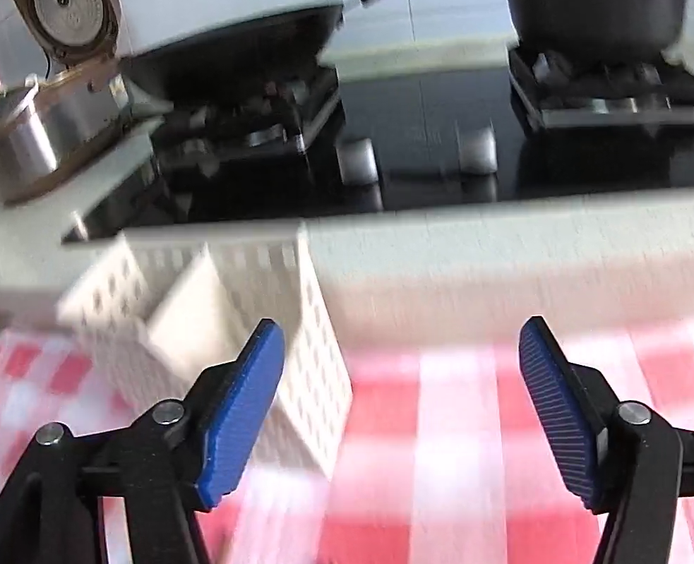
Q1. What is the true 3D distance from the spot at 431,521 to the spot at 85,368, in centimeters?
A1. I get 37.4 centimeters.

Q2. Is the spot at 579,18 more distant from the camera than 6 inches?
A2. Yes

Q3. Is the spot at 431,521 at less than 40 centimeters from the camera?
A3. Yes

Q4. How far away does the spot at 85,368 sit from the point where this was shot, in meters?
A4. It's about 0.405 meters away.

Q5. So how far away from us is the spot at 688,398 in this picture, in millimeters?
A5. Roughly 235 millimeters from the viewpoint.

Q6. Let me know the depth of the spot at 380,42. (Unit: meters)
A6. 0.713 meters.

